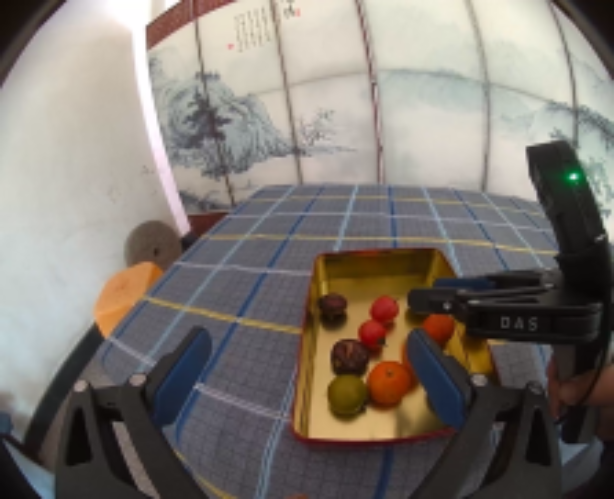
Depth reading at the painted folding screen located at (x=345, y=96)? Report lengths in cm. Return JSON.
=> {"estimate_cm": 83.0}
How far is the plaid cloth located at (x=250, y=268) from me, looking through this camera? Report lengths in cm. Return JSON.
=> {"estimate_cm": 39.3}
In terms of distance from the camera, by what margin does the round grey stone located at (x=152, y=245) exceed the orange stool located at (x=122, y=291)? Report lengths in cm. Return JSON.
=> {"estimate_cm": 68.8}
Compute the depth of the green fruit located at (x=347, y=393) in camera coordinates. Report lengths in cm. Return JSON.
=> {"estimate_cm": 17.1}
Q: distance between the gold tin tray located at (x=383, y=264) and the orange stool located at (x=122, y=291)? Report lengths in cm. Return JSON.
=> {"estimate_cm": 85.7}
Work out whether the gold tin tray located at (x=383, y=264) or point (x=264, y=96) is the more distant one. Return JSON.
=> {"estimate": "point (x=264, y=96)"}
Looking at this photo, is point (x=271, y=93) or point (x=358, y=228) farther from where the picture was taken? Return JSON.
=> {"estimate": "point (x=271, y=93)"}
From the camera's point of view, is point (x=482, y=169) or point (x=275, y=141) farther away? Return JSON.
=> {"estimate": "point (x=275, y=141)"}
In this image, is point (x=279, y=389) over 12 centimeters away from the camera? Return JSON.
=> {"estimate": true}
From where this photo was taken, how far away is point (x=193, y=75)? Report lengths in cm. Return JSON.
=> {"estimate_cm": 96.8}
